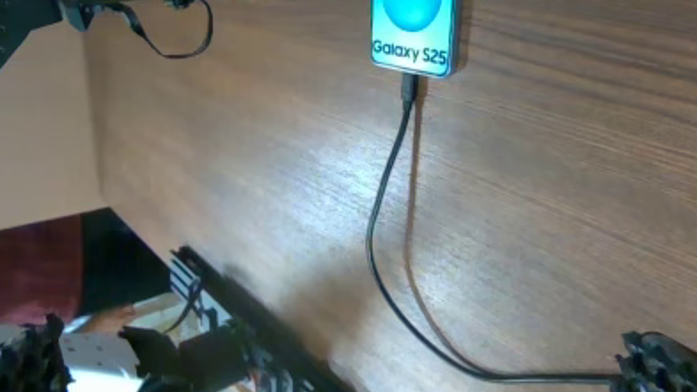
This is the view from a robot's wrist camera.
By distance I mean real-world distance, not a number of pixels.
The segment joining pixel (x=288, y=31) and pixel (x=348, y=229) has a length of eighteen centimetres.
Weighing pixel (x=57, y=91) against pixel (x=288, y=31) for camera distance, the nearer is pixel (x=288, y=31).
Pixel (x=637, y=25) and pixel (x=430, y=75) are thirteen centimetres apart.
